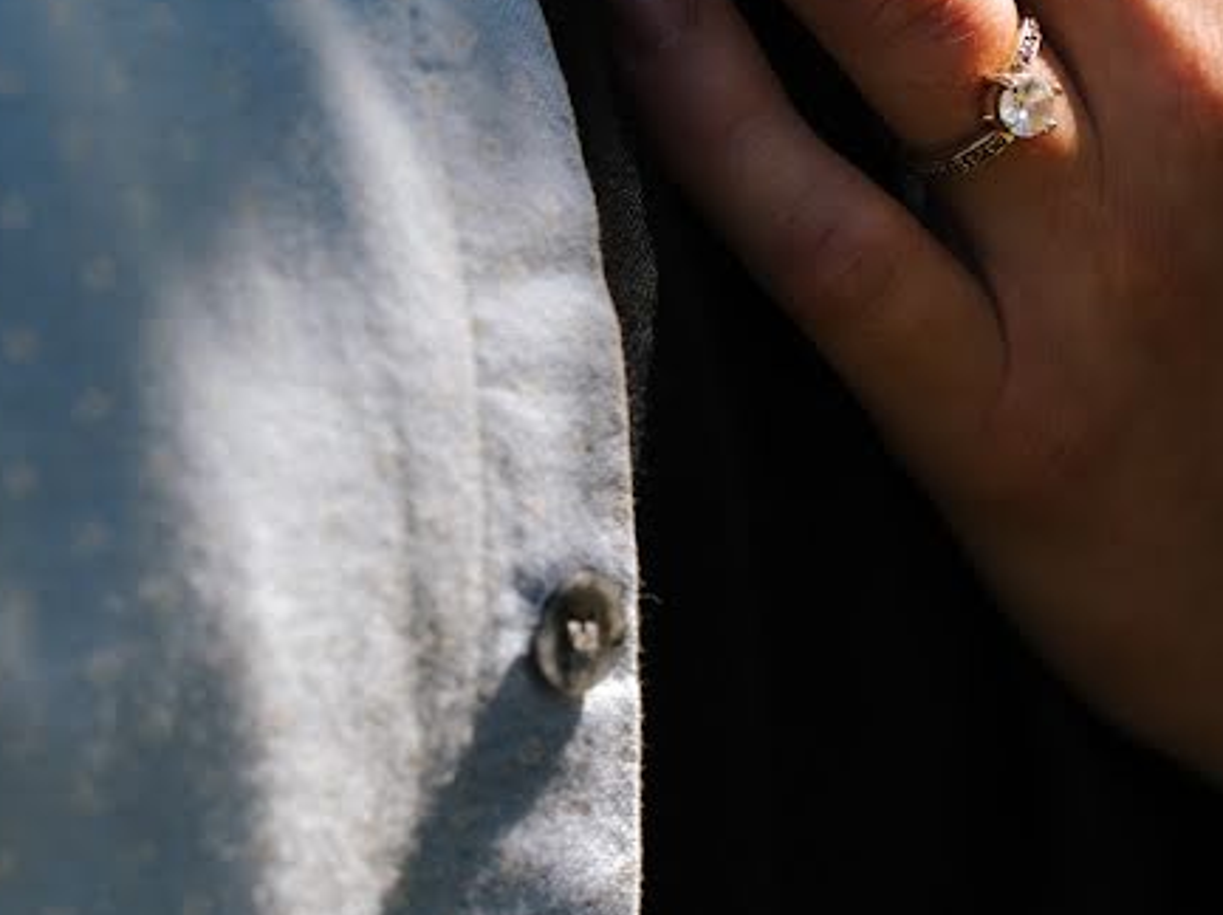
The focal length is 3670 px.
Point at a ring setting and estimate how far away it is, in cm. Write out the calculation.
Position in the image: (1006, 111)
Opposite edges: (947, 176), (1043, 35)
Apparent size = sqrt((1043 - 947)**2 + (176 - 35)**2) = 171 px
Real size ~ 1.8 cm
Depth = focal length * real size / apparent size = 3670 * 1.8 / 171 = 38.6 cm
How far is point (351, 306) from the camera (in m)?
0.337
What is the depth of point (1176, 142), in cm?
39.6
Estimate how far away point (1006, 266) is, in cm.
39.0
